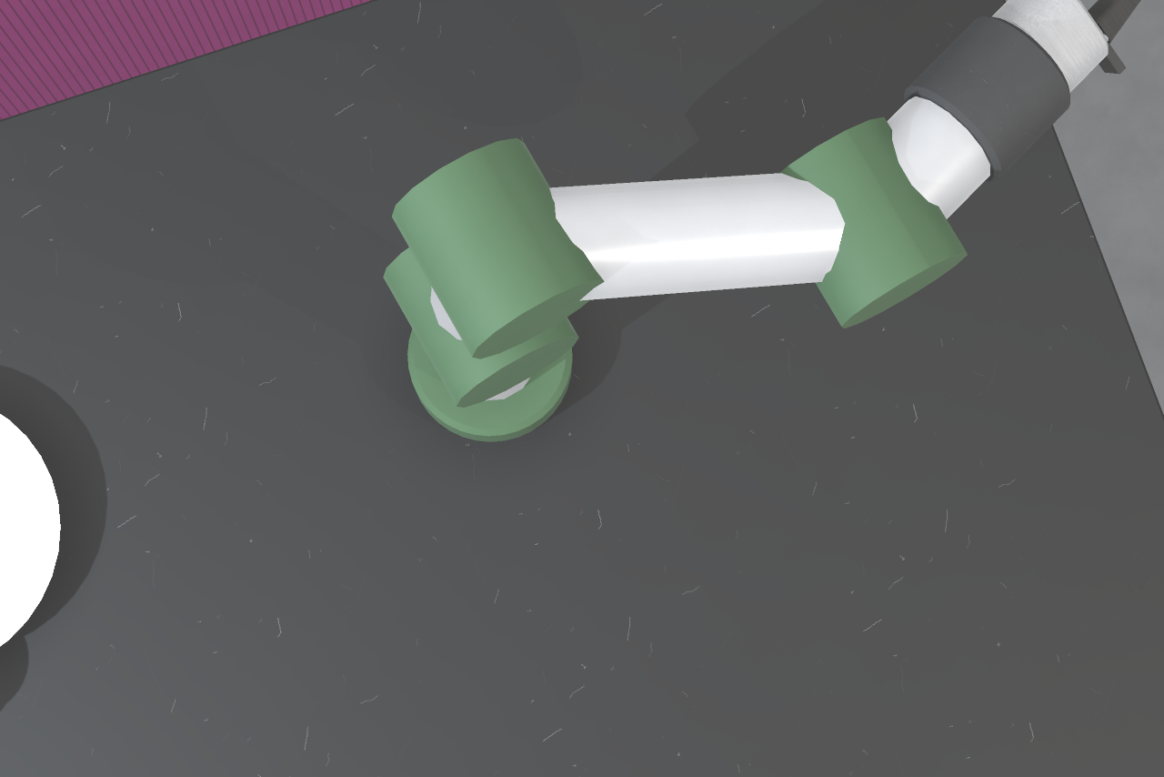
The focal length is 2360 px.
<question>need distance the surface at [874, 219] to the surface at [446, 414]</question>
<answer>Around 1.2 ft.</answer>
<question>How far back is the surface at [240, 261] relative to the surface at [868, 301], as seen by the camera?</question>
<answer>Around 1.0 ft.</answer>
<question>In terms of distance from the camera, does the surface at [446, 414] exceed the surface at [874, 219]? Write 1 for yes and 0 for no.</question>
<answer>1</answer>
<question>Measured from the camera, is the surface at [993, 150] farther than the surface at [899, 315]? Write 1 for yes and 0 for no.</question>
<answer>0</answer>
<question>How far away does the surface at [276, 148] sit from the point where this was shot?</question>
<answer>Around 5.2 ft.</answer>
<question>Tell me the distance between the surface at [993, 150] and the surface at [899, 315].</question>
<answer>Around 0.9 ft.</answer>
